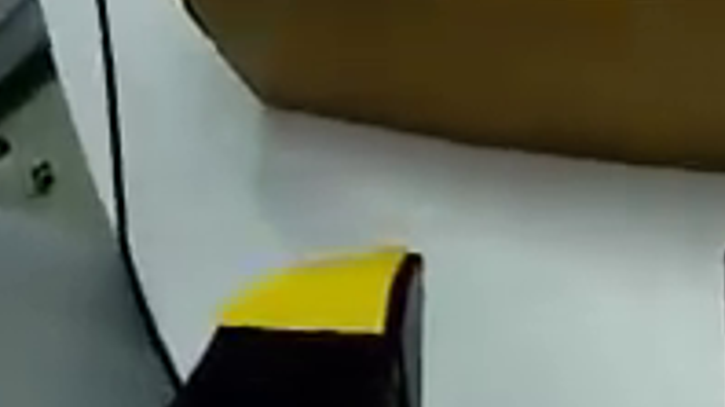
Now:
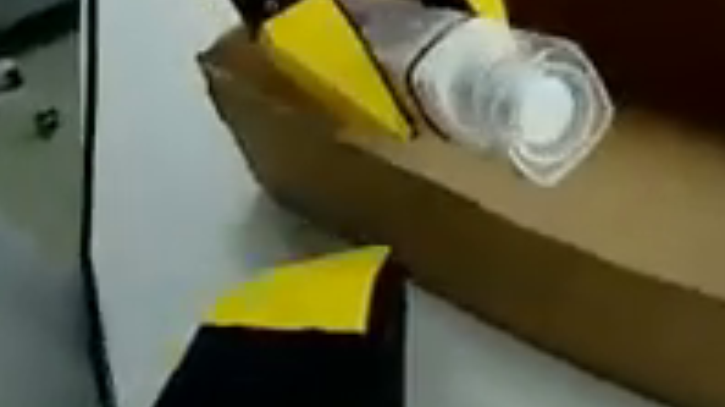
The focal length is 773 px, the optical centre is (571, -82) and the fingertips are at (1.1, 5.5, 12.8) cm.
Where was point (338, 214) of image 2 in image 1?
[341, 92]
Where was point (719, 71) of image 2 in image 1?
out of view
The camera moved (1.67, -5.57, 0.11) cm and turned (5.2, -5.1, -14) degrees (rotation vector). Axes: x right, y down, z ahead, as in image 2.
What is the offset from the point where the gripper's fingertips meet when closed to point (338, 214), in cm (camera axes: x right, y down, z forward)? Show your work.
Same point in image 1: (341, 92)
Lens distortion: too large to triangulate
Estimated depth ≈ 32.0 cm
Right of the camera ≈ -10.5 cm
Down from the camera ≈ 13.4 cm
From the fingertips = (right, down, depth) - fingertips = (-10.5, 13.4, 32.0) - (1.1, 5.5, 12.8) = (-11.6, 7.9, 19.2) cm
Would closing now pinch that exact spot? no
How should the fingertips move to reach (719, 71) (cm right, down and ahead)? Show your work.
Same point in image 1: out of view, so can't triangulate
Estimated depth ≈ 36.5 cm
Right of the camera ≈ 7.2 cm
Down from the camera ≈ 7.4 cm
From the fingertips = (right, down, depth) - fingertips = (7.2, 7.4, 36.5) - (1.1, 5.5, 12.8) = (6.1, 1.9, 23.7) cm
Would closing now pinch that exact spot? no
